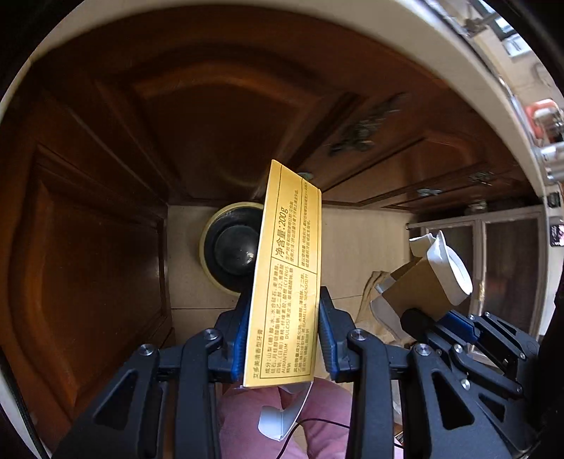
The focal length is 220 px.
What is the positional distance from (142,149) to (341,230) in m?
0.776

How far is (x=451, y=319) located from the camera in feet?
0.351

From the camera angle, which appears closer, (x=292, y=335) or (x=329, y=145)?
(x=292, y=335)

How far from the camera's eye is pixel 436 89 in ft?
0.393

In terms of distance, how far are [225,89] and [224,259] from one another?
634 mm

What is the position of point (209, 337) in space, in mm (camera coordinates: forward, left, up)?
(76, 28, -39)

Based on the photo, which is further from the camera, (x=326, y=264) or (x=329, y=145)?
(x=326, y=264)

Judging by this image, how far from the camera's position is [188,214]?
70.8 centimetres

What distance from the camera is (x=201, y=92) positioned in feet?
0.526

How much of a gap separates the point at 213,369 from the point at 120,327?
34.5 centimetres

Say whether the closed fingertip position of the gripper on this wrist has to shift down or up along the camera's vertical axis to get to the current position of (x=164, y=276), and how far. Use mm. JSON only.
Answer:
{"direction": "down", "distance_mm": 87}

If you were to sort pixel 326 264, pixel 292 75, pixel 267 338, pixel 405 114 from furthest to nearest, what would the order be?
pixel 326 264, pixel 405 114, pixel 292 75, pixel 267 338

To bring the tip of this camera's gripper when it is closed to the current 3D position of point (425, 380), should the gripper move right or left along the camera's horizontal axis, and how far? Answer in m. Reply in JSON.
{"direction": "right", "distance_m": 0.048}

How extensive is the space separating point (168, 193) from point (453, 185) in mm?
779

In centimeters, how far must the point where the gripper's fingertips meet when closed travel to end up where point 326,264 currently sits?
75.0

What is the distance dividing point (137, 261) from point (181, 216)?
0.319 meters

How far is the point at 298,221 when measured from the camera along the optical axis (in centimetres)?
11.4

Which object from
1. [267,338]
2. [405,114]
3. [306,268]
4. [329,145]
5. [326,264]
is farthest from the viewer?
[326,264]

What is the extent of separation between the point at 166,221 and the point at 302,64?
0.673m

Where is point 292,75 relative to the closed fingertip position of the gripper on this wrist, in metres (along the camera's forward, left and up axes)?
(0.013, -0.010, 0.170)

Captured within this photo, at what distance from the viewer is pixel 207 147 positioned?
11.15 inches

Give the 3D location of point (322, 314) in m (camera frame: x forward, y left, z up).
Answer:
(0.096, -0.020, -0.035)

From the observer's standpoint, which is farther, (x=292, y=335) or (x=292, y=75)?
(x=292, y=75)

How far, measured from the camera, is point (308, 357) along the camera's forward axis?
9.2 centimetres

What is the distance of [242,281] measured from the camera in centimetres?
69.5

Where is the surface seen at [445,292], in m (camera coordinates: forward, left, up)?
(0.095, -0.093, -0.031)

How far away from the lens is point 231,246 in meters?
0.746
